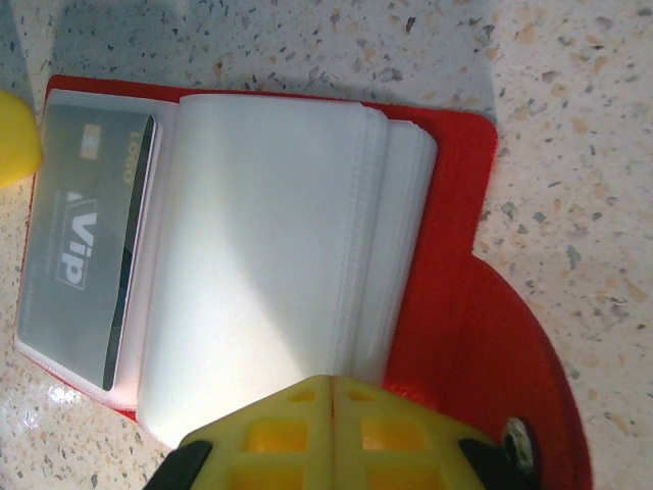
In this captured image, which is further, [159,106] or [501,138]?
[159,106]

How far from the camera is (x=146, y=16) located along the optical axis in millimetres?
131

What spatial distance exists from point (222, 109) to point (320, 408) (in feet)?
0.235

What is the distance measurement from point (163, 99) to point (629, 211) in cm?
12.4

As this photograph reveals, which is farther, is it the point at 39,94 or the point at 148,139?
the point at 39,94

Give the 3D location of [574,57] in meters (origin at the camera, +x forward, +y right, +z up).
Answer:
(0.078, 0.049, 0.038)

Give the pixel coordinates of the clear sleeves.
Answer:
(256,235)

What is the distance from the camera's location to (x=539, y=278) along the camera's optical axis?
0.081m

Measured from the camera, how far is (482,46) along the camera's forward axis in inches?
3.36

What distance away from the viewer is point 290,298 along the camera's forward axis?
0.093 m

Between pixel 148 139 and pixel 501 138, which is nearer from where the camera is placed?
pixel 501 138

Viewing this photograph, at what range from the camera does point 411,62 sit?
0.092 metres

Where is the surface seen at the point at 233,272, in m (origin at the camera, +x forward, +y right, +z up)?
(0.098, -0.023, -0.006)

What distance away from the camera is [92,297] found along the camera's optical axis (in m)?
0.126

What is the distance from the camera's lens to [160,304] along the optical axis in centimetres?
10.8

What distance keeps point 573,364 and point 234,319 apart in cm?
7.5

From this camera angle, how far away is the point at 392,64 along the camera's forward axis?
0.094m

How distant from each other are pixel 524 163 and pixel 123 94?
12.3cm
